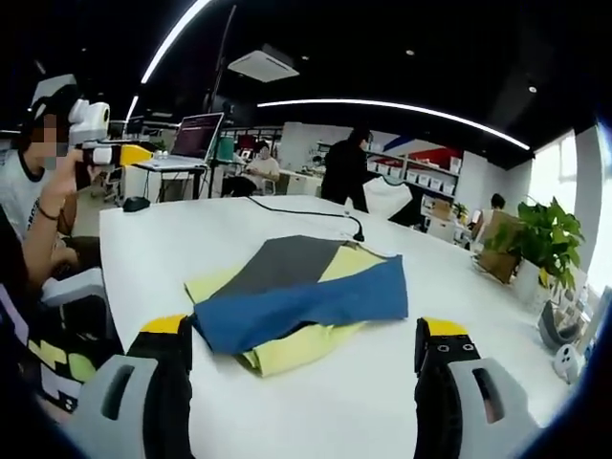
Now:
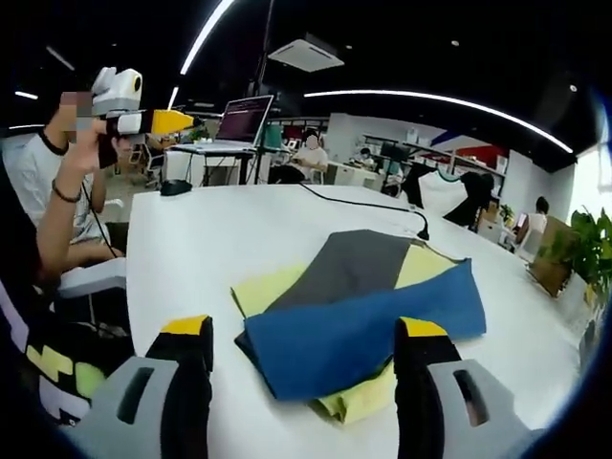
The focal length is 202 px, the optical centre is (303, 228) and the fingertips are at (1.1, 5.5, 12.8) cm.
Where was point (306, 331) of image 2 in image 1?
[238, 311]
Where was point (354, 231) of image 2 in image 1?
[287, 237]
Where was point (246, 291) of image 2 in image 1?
[195, 285]
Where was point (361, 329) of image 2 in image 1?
[281, 309]
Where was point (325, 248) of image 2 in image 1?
[260, 251]
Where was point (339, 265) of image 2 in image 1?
[272, 264]
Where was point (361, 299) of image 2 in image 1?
[287, 290]
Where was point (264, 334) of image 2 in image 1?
[208, 314]
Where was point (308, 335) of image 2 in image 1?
[239, 313]
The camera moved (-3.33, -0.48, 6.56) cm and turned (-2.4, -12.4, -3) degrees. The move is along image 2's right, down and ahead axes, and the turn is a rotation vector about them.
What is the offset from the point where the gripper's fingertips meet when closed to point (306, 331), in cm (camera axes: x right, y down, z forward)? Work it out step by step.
Same point in image 1: (238, 311)
Lens distortion: small
Corrected for the turn = (238, 311) rotated by (2.4, 12.4, 3) degrees = (281, 296)
Shift in y = 296 - 331 = -35 px
Pixels from centre = 296 - 228 = 68 px
Depth = (focal length · move down - pixels from centre · move ahead) / shift = (202 · (-0.48) - 68 · 6.56) / (-35) = (-96.96 - 446.08) / (-35) = -543.04 / (-35) = 15.5 cm
Right of the camera ≈ 0.2 cm
Down from the camera ≈ 8.7 cm
Offset = (right, down, depth) - fingertips = (0.2, 8.7, 15.5) - (1.1, 5.5, 12.8) = (-0.9, 3.2, 2.7) cm
Between the fingers? no
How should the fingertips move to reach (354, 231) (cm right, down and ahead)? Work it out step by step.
Same point in image 1: (287, 237)
Lens distortion: small
Corrected for the turn = (287, 237) rotated by (2.4, 12.4, 3) degrees = (331, 229)
Shift in x = 331 - 354 = -23 px
Pixels from centre = 331 - 303 = 28 px
Depth = (focal length · move right - pixels from centre · move ahead) / shift = (202 · (-3.33) - 28 · 6.56) / (-23) = (-672.66 - 183.68) / (-23) = -856.34 / (-23) = 37.2 cm
Right of the camera ≈ 9.6 cm
Down from the camera ≈ 0.6 cm
Offset = (right, down, depth) - fingertips = (9.6, 0.6, 37.2) - (1.1, 5.5, 12.8) = (8.5, -4.9, 24.4) cm
Between the fingers? no
